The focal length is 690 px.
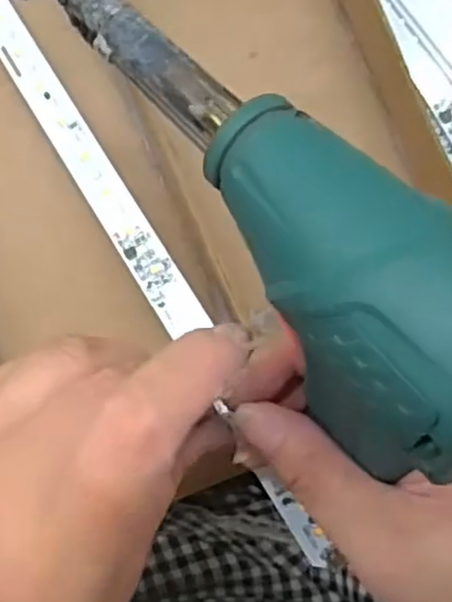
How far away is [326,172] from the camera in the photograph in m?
0.152

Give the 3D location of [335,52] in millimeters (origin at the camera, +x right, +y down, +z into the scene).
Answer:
(48, -115, 319)

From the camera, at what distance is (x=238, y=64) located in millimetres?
321

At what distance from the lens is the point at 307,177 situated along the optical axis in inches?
5.98

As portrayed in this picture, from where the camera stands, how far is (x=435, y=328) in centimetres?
13.5

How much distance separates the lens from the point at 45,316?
0.301 meters

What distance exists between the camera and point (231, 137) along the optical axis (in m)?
0.160

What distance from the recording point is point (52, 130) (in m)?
0.299

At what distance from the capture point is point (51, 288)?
0.304 meters

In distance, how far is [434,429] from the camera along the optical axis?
13.6 cm
